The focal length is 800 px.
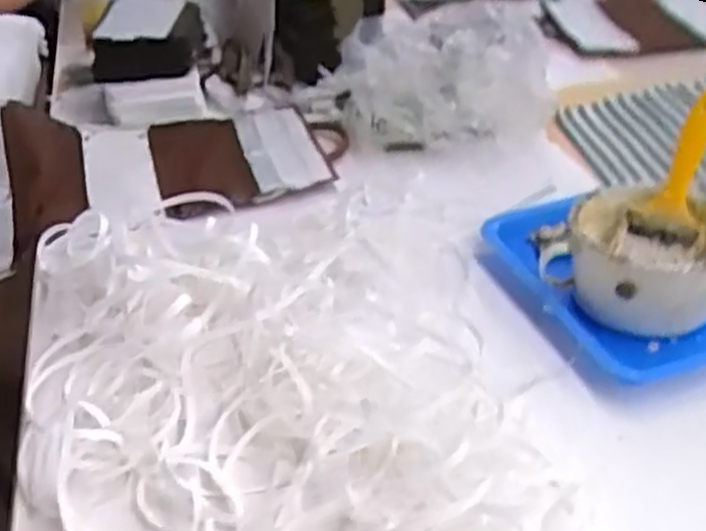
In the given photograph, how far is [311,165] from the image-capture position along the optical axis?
40.39 inches

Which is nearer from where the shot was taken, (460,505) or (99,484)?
(460,505)

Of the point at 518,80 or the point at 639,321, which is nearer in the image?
the point at 639,321

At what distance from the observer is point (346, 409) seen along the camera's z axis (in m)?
0.612

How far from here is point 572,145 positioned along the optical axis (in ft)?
3.570

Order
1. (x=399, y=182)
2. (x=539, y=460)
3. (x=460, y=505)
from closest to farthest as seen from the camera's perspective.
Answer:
(x=460, y=505) < (x=539, y=460) < (x=399, y=182)

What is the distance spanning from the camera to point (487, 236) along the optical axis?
2.817 feet

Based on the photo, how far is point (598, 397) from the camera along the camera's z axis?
68.5 cm

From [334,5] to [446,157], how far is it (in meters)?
0.248

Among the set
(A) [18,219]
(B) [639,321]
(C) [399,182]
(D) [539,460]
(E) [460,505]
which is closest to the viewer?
(E) [460,505]

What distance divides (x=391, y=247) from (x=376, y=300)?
0.089 meters

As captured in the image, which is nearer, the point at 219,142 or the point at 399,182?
the point at 399,182

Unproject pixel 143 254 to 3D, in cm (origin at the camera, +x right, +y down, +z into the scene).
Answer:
(-21.2, -1.1, 80.6)

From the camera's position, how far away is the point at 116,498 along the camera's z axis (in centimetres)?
61.5

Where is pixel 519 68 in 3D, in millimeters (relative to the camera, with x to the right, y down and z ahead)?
(208, -245, 1015)

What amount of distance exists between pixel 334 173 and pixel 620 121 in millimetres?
394

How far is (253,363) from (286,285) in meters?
0.083

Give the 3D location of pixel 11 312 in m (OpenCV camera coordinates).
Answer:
(-0.454, 0.063, 1.051)

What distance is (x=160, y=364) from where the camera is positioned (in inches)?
27.46

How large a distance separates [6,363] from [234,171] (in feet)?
1.405

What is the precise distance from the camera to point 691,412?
2.242 feet

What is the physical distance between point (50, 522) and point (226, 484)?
0.136 metres

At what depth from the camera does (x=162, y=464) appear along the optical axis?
0.617 m
